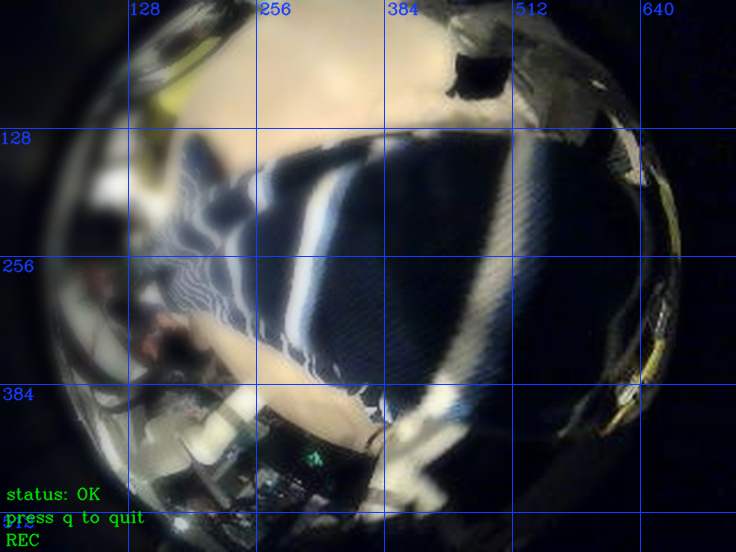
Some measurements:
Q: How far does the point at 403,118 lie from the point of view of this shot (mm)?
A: ~82 mm.
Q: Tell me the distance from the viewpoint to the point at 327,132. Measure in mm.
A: ~100 mm.
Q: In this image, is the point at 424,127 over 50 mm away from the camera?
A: Yes.
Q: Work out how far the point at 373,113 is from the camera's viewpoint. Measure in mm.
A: ~86 mm.
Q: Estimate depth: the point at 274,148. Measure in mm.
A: ~116 mm.
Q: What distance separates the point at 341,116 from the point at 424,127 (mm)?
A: ~57 mm.
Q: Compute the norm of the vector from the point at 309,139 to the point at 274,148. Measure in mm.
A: ~36 mm.
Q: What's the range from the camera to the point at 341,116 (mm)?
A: ~93 mm.
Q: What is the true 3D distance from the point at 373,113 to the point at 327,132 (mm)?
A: ~34 mm.
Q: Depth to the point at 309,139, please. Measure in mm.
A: ~105 mm.
